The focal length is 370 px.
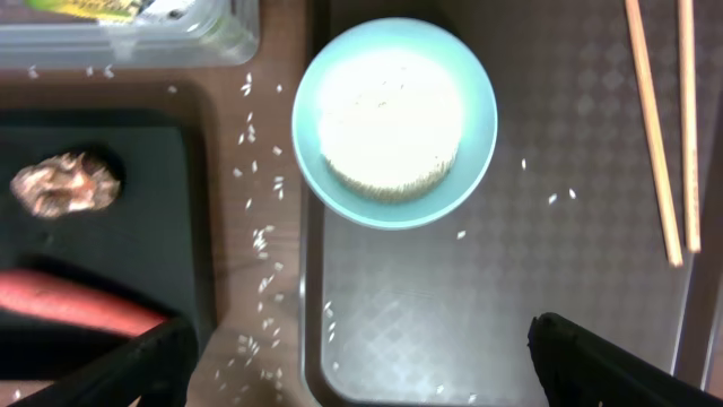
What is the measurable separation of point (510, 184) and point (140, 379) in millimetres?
247

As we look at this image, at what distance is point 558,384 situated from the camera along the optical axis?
0.084 metres

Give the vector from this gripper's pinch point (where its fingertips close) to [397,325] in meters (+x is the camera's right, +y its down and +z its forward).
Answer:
(0.026, 0.059, 0.186)

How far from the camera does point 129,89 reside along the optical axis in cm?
26.4

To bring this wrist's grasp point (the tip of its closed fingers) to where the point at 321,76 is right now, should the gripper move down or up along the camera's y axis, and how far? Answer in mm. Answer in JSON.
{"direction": "up", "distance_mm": 109}

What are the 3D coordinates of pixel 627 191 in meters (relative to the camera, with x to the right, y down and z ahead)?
(0.188, -0.009, 0.261)

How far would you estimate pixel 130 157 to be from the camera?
0.267m

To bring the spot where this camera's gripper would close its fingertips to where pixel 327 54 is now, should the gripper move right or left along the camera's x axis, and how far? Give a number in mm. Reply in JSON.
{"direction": "left", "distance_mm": 21}

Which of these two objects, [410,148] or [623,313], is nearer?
[410,148]

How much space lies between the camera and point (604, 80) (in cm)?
25.1

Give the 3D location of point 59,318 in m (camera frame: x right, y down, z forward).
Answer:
(-0.223, 0.084, 0.266)

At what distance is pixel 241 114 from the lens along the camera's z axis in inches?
10.42

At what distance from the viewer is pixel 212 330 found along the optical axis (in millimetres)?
284

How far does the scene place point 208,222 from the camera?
276 millimetres

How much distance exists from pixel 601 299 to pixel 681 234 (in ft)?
0.238

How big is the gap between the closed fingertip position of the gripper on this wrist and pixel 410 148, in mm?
170

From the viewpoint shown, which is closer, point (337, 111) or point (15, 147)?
point (337, 111)

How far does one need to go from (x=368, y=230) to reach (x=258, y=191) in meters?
0.087

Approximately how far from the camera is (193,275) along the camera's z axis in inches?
10.80

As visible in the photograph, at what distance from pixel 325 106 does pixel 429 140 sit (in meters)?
0.072

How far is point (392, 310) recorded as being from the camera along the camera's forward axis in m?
0.279

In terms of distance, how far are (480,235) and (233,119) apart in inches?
7.83

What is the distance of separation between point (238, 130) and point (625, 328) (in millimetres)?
324

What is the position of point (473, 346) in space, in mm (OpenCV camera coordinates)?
(84, 110, 281)

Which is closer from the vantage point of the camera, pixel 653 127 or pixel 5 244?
pixel 653 127
